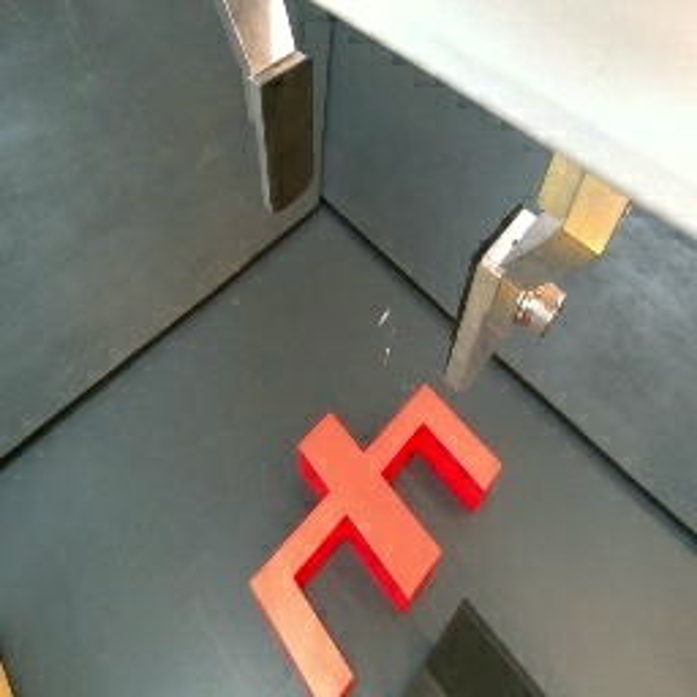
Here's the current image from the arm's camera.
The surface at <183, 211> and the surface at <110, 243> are 62 millimetres apart.
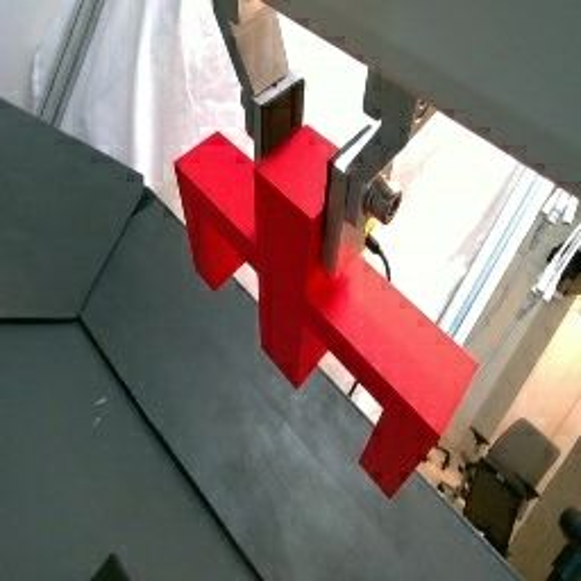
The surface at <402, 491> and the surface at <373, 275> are 356 millimetres apart.
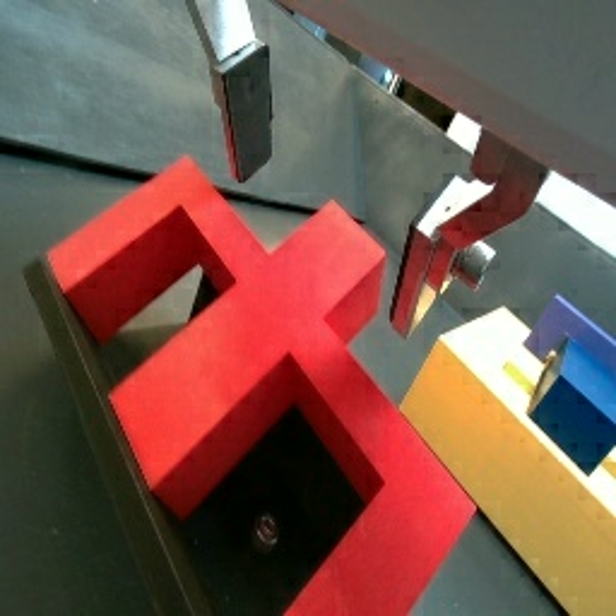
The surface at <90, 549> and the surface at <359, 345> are 227 millimetres apart.
